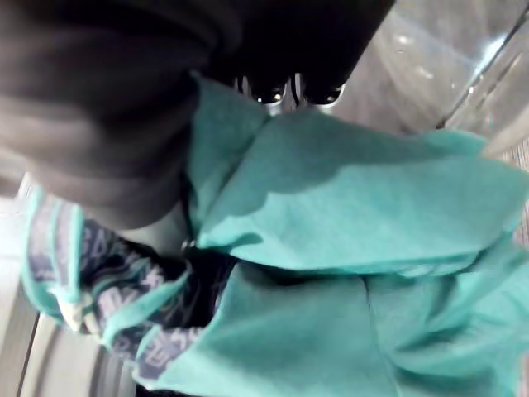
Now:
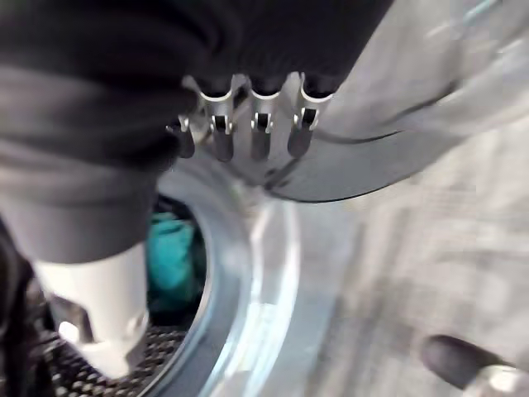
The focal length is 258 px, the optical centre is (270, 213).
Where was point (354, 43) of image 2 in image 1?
on the gripper
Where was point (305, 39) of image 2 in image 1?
on the gripper
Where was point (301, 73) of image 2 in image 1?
on the gripper
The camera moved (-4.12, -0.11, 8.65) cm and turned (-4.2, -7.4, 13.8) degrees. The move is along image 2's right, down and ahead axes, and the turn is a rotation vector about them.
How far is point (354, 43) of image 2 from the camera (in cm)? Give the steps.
Same point in image 1: it moves with the camera, so can't triangulate
Estimated depth: about 5.0 cm
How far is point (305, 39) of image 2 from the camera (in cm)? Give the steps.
Same point in image 1: it moves with the camera, so can't triangulate
Estimated depth: about 5.9 cm
